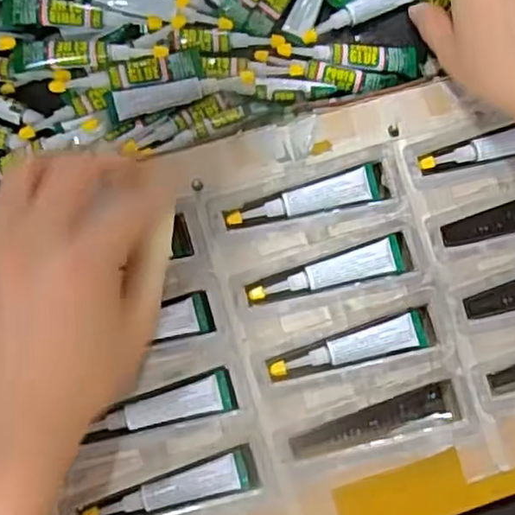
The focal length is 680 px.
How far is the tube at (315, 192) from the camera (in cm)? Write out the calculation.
Opposite edges: (223, 212), (382, 179)
Actual size ≈ 9.0 cm
Apparent size = √((382 − 223)² + (212 − 179)²) = 162 px
Depth = focal length × actual size ÷ apparent size = 680 × 9.0 ÷ 162 = 37.8 cm
